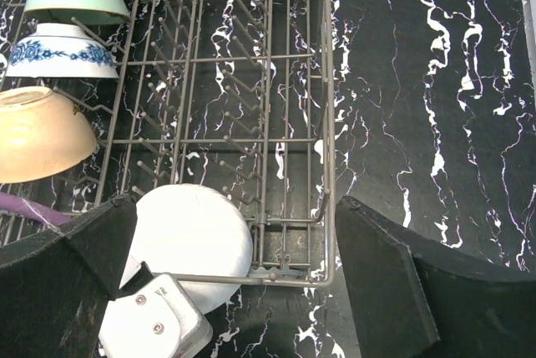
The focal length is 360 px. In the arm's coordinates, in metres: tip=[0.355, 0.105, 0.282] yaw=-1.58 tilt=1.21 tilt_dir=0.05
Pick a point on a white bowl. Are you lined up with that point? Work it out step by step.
White bowl: pixel (58, 53)
Going straight down, the gripper lands at: (278, 255)
Gap right in the picture ≈ -0.209 m
Gap up in the picture ≈ 0.195 m
Picture right, in the arm's axes = (cos(yaw), sin(yaw)) = (cos(-1.58), sin(-1.58)) = (-0.009, -1.000)
Picture up, in the arm's axes = (-sin(yaw), cos(yaw)) = (1.000, -0.009)
Move = gap right * picture right + gap up * picture up = -0.209 * (-0.009, -1.000) + 0.195 * (1.000, -0.009) = (0.197, 0.207) m
Goal = tip + move = (0.355, 0.105) + (0.197, 0.207) = (0.552, 0.312) m
Distance to move = sqrt(0.197^2 + 0.207^2) = 0.286 m
Lined up (within 0.02 m)? 0.286 >= 0.02, so no
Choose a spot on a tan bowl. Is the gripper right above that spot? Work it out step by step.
Tan bowl: pixel (31, 134)
Going straight down, the gripper lands at: (278, 255)
Gap right in the picture ≈ -0.211 m
Gap up in the picture ≈ 0.100 m
Picture right, in the arm's axes = (cos(yaw), sin(yaw)) = (cos(-1.58), sin(-1.58)) = (-0.009, -1.000)
Picture up, in the arm's axes = (-sin(yaw), cos(yaw)) = (1.000, -0.009)
Move = gap right * picture right + gap up * picture up = -0.211 * (-0.009, -1.000) + 0.100 * (1.000, -0.009) = (0.102, 0.210) m
Goal = tip + move = (0.355, 0.105) + (0.102, 0.210) = (0.457, 0.315) m
Distance to move = sqrt(0.102^2 + 0.210^2) = 0.233 m
Lined up (within 0.02 m)? 0.233 >= 0.02, so no
